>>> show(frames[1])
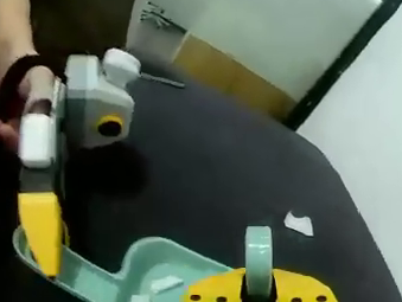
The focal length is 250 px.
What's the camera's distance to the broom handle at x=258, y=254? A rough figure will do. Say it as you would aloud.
Three inches.
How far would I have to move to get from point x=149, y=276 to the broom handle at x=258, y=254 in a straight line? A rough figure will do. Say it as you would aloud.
Six inches.
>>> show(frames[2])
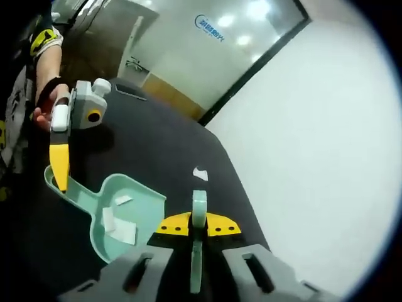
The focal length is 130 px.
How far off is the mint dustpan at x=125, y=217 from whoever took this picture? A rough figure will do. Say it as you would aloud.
Six inches.
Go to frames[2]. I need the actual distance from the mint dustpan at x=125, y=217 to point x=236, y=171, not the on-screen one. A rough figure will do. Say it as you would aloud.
Twenty-two inches.
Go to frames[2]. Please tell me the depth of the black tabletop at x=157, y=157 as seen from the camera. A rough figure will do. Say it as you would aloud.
Thirteen inches.
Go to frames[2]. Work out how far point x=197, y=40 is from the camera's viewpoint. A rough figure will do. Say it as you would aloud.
Twenty-five inches.
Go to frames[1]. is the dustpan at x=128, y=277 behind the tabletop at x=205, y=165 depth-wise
Nope.
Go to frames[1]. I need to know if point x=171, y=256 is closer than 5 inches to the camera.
Nope.
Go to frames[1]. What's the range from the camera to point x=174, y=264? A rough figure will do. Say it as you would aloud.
Nine inches.
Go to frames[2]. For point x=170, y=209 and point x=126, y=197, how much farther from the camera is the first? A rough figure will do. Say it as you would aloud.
Two inches.
